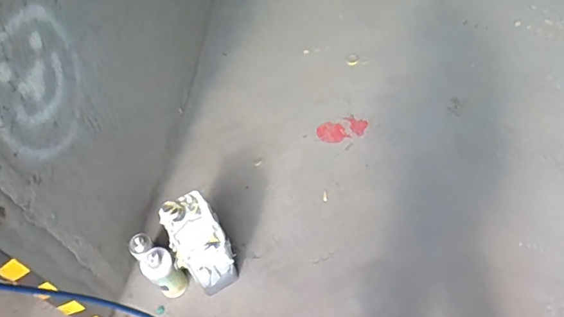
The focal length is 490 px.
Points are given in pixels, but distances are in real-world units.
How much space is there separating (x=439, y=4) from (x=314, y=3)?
0.49 meters

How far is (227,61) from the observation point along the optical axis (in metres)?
1.90

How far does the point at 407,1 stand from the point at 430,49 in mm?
251

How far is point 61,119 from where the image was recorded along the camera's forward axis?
1.07 meters

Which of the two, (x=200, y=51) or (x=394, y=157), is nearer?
(x=394, y=157)

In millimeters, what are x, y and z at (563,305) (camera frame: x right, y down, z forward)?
(782, 408, 1353)

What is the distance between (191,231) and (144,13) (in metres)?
0.70

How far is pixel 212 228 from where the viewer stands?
1217 millimetres

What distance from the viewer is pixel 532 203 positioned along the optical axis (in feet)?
4.91

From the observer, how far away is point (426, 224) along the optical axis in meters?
1.47

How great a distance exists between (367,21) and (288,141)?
1.941ft

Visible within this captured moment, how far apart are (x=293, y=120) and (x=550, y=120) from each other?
2.813 feet

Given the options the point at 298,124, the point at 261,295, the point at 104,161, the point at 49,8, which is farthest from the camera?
the point at 298,124

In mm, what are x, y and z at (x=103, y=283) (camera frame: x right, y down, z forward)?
(-482, 338, 1310)

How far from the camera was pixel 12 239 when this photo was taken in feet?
3.18

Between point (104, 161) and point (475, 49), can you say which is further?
point (475, 49)

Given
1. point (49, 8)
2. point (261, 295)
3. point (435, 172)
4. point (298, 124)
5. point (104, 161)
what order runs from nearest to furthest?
point (49, 8) → point (104, 161) → point (261, 295) → point (435, 172) → point (298, 124)

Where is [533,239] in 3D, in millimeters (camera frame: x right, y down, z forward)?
(745, 241, 1442)

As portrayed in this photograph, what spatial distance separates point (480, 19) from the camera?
1.83m

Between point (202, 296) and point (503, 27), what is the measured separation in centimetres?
142.2

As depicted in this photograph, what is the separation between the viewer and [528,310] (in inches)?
52.91

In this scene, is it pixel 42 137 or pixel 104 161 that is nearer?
pixel 42 137

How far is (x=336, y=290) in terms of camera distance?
4.548 ft
